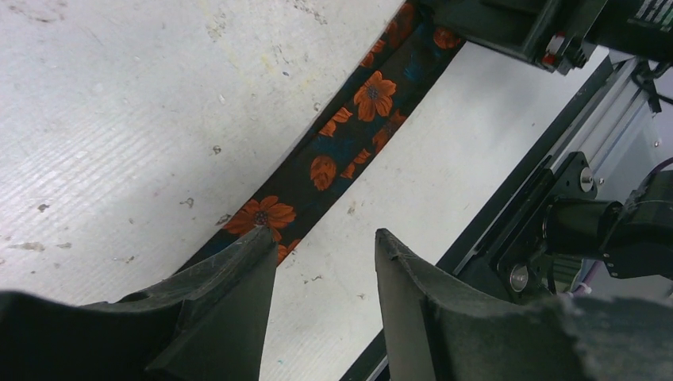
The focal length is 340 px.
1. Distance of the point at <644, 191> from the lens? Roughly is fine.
12 inches
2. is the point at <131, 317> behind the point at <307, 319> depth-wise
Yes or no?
no
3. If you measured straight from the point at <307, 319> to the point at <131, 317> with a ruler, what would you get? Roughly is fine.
9 inches
